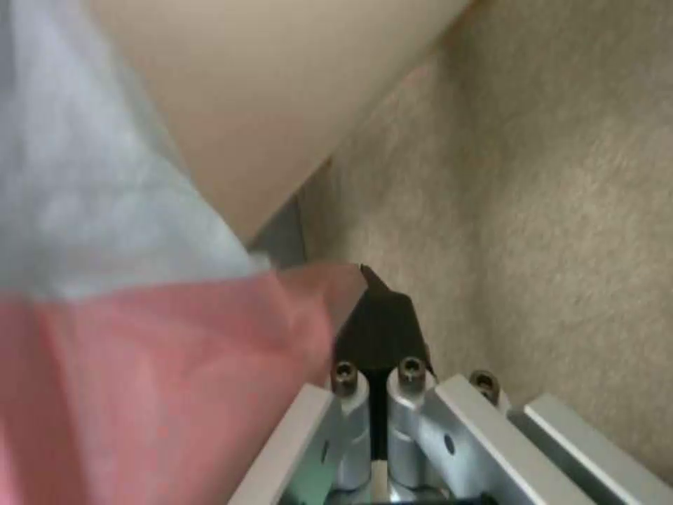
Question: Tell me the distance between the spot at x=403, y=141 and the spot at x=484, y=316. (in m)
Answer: I'd say 0.249 m.

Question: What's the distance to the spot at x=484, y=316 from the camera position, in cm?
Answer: The depth is 46.9 cm.

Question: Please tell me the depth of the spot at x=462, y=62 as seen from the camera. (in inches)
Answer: 19.3 in or so.

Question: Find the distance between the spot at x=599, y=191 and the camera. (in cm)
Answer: It's roughly 36.3 cm from the lens.

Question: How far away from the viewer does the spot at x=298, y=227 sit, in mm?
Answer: It's about 805 mm away.

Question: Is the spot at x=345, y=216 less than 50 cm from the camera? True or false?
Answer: False.

